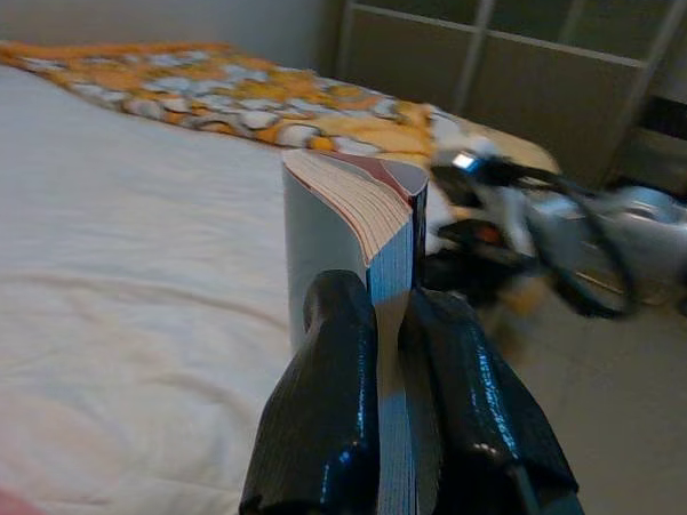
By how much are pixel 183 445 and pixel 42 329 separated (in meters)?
0.195

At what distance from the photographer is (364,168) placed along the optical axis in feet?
0.460

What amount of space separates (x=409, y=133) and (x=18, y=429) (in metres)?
0.947

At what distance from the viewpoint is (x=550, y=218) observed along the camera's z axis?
29.7 cm

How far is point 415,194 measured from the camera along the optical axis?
116 mm

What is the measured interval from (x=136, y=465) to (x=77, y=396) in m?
0.086

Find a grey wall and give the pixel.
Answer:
(144, 13)

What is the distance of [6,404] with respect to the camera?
370mm

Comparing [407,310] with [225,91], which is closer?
[407,310]

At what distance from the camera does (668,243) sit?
0.308 m

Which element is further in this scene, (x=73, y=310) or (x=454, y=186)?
(x=73, y=310)

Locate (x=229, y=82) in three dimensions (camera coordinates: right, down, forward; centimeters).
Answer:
(-32.1, -49.1, 129.1)

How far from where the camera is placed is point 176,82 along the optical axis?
1210 millimetres

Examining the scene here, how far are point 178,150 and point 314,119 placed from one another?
310mm

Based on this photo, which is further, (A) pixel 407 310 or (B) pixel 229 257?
(B) pixel 229 257

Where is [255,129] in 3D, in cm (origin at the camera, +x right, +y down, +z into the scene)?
(-18.7, -27.1, 97.8)

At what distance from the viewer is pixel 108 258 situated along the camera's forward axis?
1.862 ft

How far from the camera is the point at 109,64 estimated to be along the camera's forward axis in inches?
49.12
